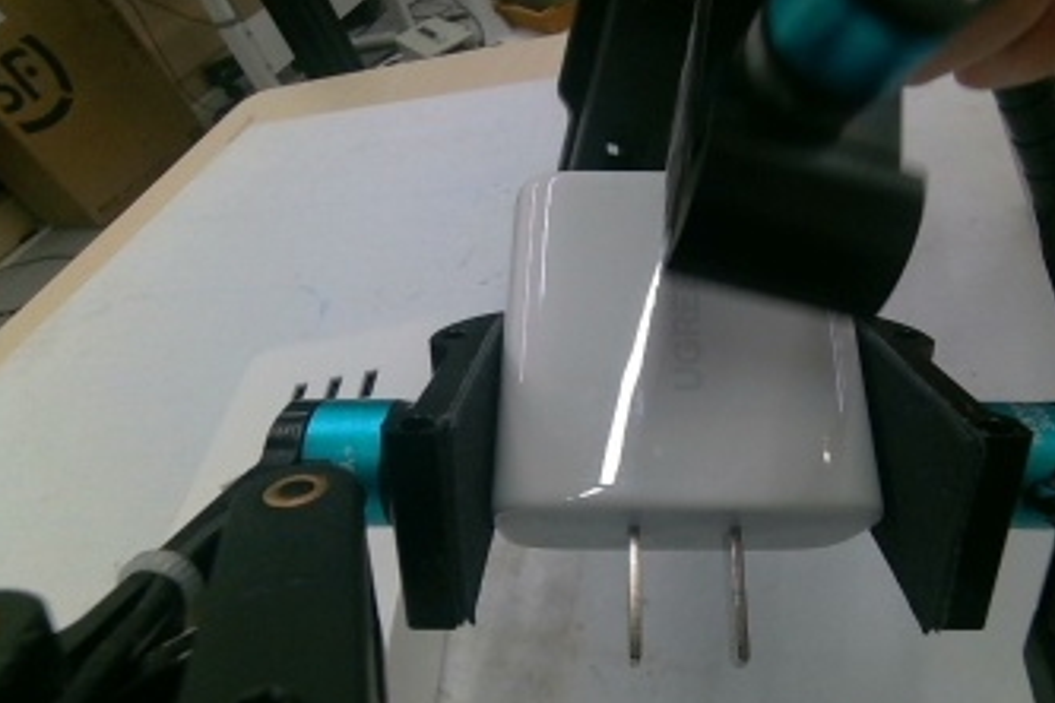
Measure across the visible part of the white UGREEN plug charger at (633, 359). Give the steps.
Physical size ≈ 4.1 cm
Edges: (505, 359), (856, 359)
Size in the image = 856 − 505 = 351 px
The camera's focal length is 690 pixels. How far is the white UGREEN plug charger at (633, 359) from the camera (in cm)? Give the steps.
Depth = focal length × physical size / size in the image = 690 × 4.1 / 351 = 8.1 cm
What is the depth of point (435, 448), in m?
0.065
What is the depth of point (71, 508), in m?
0.285
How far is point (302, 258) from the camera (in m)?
0.395
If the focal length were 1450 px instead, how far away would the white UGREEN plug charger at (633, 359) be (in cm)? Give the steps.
Depth = focal length × physical size / size in the image = 1450 × 4.1 / 351 = 16.9 cm
